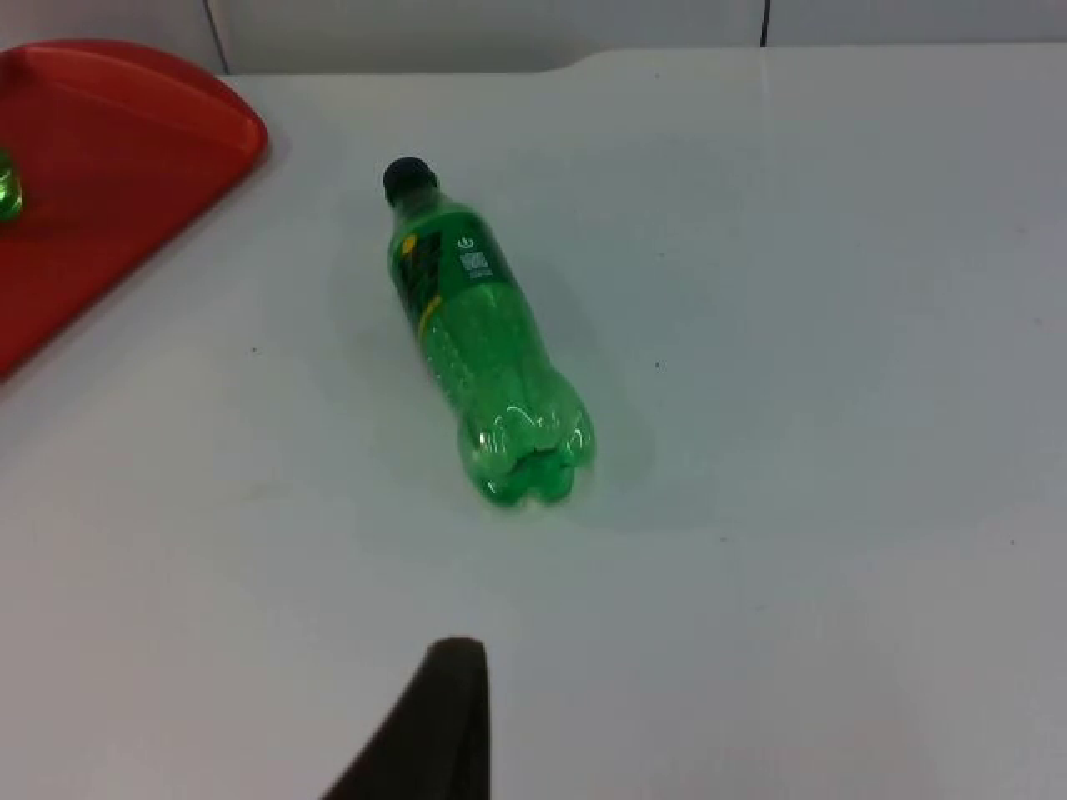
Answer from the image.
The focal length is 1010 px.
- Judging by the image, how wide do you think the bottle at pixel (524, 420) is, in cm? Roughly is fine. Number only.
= 6
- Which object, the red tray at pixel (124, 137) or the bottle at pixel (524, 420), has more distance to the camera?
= red tray
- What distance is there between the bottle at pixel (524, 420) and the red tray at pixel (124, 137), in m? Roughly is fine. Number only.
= 0.40
